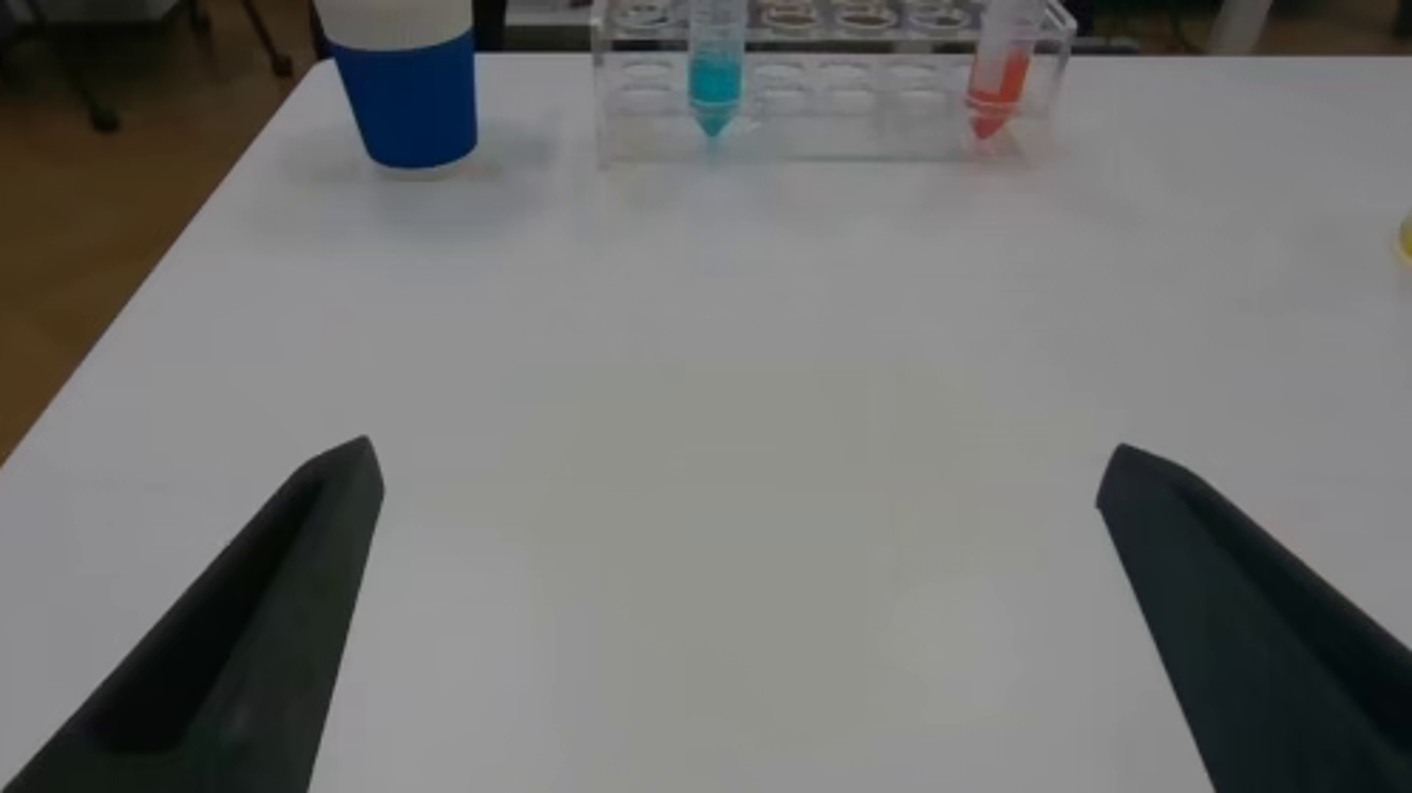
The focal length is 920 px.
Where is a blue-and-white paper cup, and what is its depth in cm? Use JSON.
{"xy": [404, 46], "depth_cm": 42.5}
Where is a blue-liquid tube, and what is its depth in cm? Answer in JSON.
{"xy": [714, 72], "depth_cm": 45.8}
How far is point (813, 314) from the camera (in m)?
0.40
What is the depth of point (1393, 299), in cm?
40.6
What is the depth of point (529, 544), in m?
0.30
